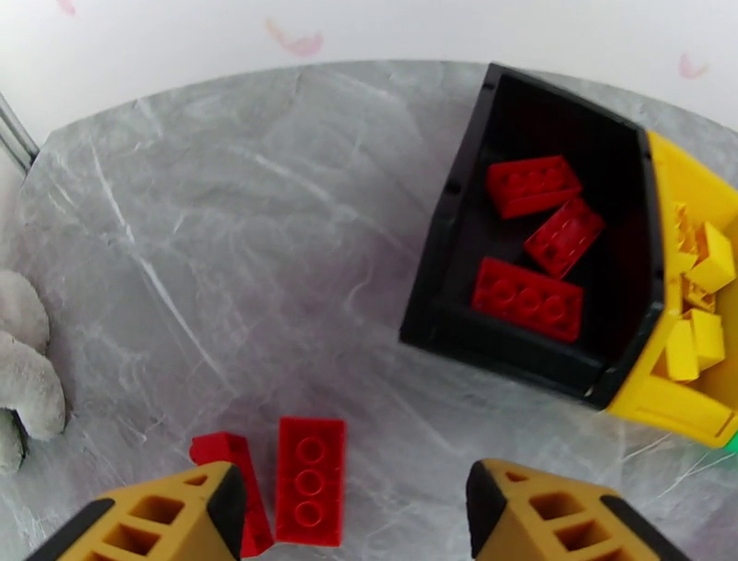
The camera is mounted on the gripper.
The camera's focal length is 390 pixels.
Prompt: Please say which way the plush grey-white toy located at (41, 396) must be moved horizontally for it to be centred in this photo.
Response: right

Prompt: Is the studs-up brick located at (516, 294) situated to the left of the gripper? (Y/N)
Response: N

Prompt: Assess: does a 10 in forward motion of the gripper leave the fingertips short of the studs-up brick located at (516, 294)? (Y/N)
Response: N

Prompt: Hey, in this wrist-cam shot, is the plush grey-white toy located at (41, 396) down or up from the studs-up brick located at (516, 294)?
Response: down

